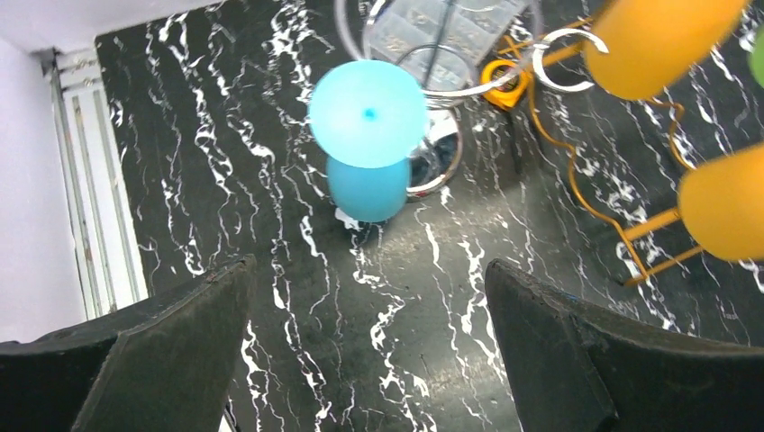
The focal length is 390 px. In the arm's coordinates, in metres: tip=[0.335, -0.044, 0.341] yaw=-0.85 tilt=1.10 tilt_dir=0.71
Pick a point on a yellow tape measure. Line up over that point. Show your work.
Yellow tape measure: at (504, 101)
Going straight down, the gripper lands at: (363, 293)
Offset right in the picture ≈ 0.178 m
Offset up in the picture ≈ 0.243 m
Picture right, in the arm's axes = (cos(yaw), sin(yaw)) = (cos(-0.85), sin(-0.85)) = (0.660, -0.751)
Picture up, in the arm's axes = (-sin(yaw), cos(yaw)) = (0.751, 0.660)
Move = offset right × picture right + offset up × picture up = 0.178 × (0.660, -0.751) + 0.243 × (0.751, 0.660) = (0.300, 0.027) m
New position = tip + move = (0.335, -0.044) + (0.300, 0.027) = (0.635, -0.017) m
Distance to move = √(0.300² + 0.027²) = 0.301 m
Lined up to begin with (within 0.02 m)? 0.301 ≥ 0.02, so no
